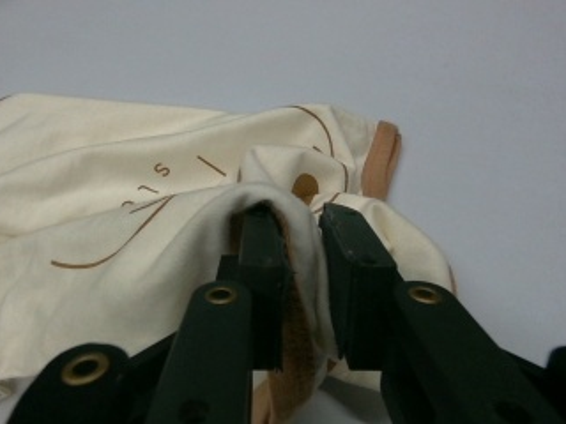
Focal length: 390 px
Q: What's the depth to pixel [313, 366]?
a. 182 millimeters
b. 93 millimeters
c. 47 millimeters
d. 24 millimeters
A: b
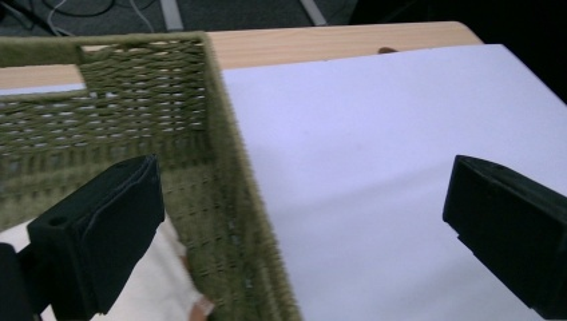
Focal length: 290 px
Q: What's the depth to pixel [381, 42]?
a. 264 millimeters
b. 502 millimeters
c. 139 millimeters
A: b
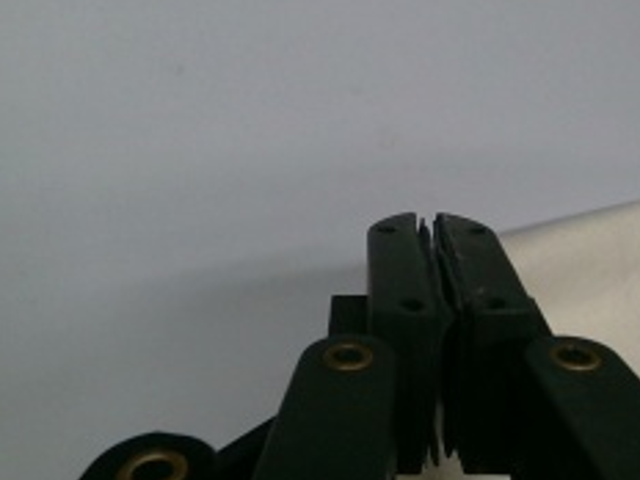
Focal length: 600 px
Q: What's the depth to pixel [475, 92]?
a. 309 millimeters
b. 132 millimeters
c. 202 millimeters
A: c
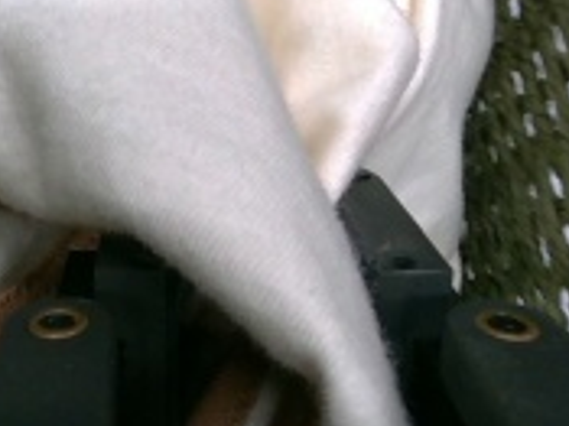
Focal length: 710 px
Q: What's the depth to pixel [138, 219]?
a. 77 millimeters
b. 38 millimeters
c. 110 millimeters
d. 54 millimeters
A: a
